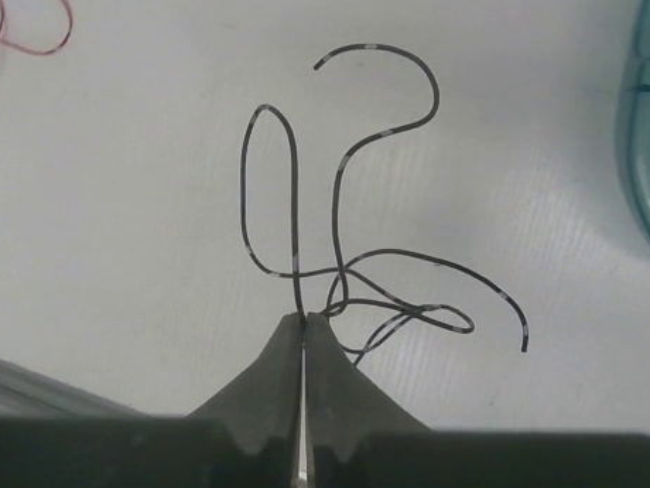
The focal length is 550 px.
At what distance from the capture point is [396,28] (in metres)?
0.311

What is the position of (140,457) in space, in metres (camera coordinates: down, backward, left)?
(0.012, -0.031, 0.011)

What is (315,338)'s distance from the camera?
123 millimetres

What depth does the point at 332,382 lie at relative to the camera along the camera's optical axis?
3.74 inches

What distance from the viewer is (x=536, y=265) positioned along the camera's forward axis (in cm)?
30.9

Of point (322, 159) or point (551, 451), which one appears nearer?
point (551, 451)

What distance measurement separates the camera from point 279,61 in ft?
1.080

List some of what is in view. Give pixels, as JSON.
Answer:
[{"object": "thin black wire", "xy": [389, 252]}]

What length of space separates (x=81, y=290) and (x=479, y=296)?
0.272 m

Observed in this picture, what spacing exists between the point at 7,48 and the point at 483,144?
32.3 centimetres

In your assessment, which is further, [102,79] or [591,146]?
[102,79]

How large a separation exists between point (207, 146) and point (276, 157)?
4.7 centimetres

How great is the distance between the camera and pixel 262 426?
0.073m

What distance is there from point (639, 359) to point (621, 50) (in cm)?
16.5

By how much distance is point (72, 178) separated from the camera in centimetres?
37.4

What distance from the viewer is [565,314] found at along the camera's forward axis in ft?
1.016

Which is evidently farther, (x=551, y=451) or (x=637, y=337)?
(x=637, y=337)

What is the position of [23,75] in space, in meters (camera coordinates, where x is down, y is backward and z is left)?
(-0.116, -0.372, 0.208)
